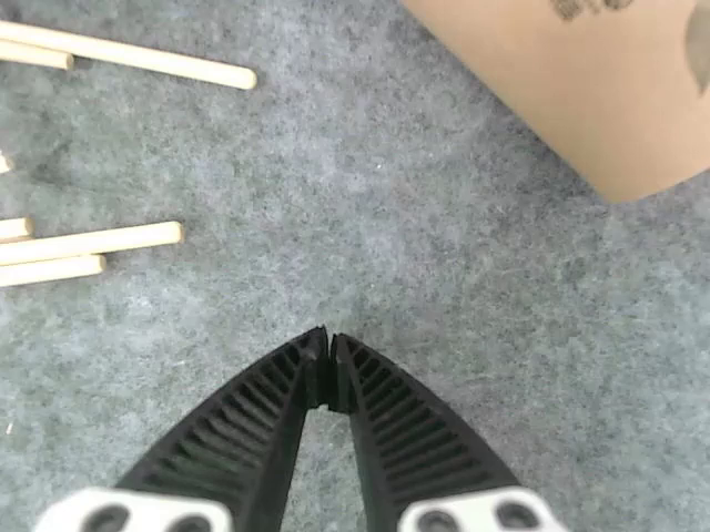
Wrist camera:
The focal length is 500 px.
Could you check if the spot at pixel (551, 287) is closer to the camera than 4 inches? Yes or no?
no
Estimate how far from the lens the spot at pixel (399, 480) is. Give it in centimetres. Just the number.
8
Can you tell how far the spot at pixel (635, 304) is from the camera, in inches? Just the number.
6
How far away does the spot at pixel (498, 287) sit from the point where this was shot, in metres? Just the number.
0.14
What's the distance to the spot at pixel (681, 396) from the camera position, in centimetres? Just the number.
14
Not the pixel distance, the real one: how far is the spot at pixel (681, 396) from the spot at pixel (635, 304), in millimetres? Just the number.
28
